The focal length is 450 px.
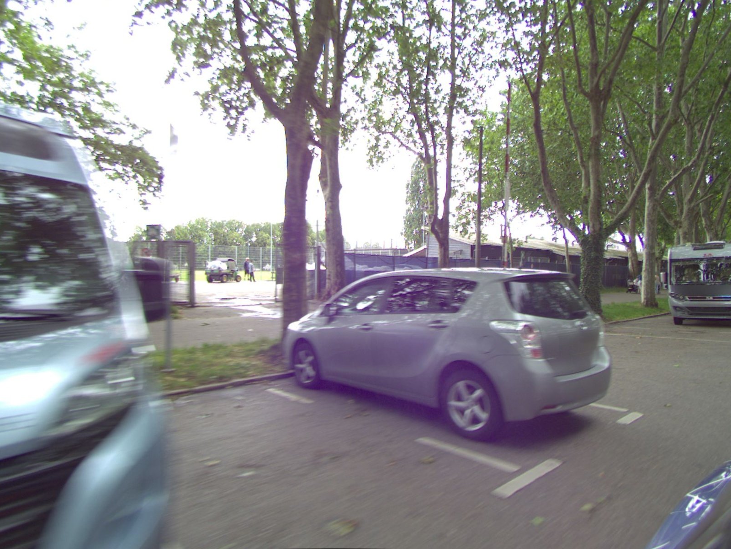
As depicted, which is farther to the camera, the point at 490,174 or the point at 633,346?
the point at 490,174

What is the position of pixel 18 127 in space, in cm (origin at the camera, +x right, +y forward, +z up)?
(-203, 253, 83)

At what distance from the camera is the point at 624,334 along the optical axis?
42.8ft

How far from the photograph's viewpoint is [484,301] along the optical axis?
4329mm

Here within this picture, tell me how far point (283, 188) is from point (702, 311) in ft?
48.7

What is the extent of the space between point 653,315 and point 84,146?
21.8 meters

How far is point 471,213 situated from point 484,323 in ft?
91.7

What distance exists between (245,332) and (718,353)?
9.78 meters

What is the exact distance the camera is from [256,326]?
11395mm

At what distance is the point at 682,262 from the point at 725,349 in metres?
9.72

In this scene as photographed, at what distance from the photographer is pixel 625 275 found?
43865 mm

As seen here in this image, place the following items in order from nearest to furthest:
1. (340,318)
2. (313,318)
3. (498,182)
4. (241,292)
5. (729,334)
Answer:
(340,318)
(313,318)
(729,334)
(241,292)
(498,182)

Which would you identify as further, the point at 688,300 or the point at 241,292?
the point at 241,292

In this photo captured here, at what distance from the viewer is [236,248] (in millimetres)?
39202

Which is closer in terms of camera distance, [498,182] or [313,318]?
[313,318]

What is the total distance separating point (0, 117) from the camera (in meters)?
2.52

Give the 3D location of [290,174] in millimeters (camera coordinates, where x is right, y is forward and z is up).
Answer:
(-1333, 7895, 1703)

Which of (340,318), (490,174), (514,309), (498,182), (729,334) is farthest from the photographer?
(498,182)

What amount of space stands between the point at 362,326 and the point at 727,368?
256 inches

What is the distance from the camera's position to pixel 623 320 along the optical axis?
1726 cm

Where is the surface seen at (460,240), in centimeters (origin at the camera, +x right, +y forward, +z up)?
(743, 3623, 256)

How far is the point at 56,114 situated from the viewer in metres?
3.05

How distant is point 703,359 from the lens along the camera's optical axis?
8.74 metres
